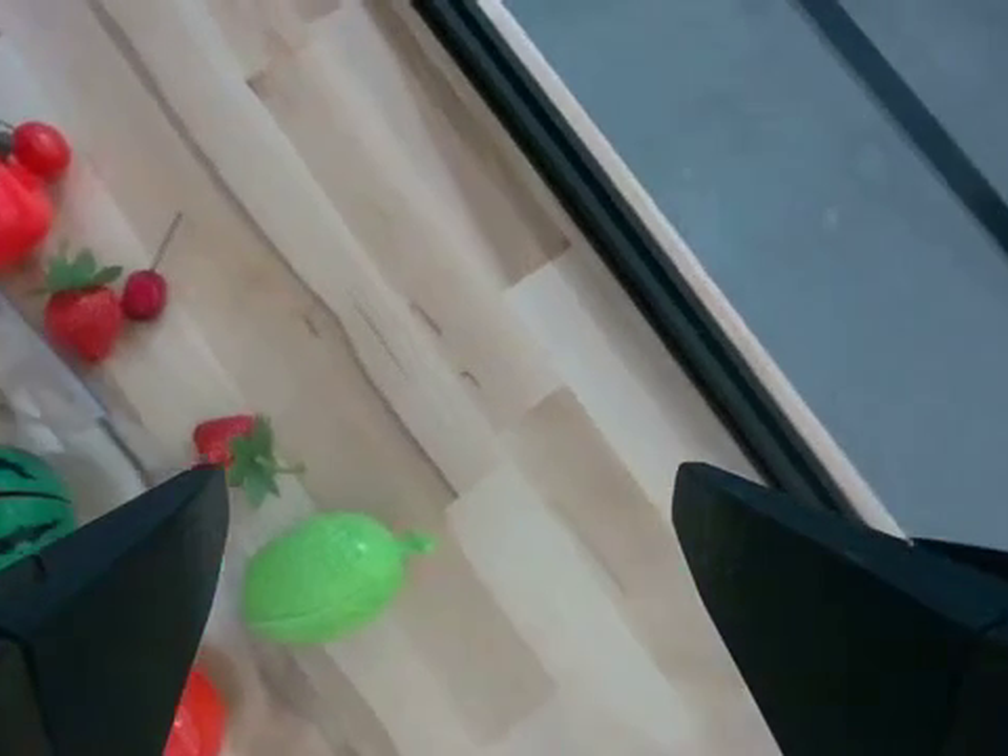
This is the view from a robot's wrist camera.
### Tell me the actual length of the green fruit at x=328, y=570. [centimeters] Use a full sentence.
Along its longest axis, the green fruit at x=328, y=570 measures 6.9 cm.

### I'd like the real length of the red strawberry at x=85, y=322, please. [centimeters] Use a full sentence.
Measured end to end, the red strawberry at x=85, y=322 is approximately 4.8 cm.

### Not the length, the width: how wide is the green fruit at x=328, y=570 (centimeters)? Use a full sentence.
The span of the green fruit at x=328, y=570 from edge to edge is 4.5 cm.

